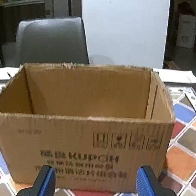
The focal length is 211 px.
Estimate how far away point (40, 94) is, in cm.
38.5
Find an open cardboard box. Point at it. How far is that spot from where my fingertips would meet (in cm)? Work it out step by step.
Where the fingertips would meet: pixel (97, 171), depth ≈ 12.9 cm
Open cardboard box: pixel (86, 135), depth ≈ 24.2 cm
Ahead = object depth − fingertip depth = 24.2 − 12.9 = 11.3 cm
Right of the fingertips ≈ -1.2 cm
Down from the fingertips ≈ -1.2 cm
Straight-line distance = √(ahead² + right² + down²) = √(11.3² + (-1.2)² + (-1.2)²) = 11.4 cm
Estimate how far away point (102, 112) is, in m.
0.399
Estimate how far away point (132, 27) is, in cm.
134.3
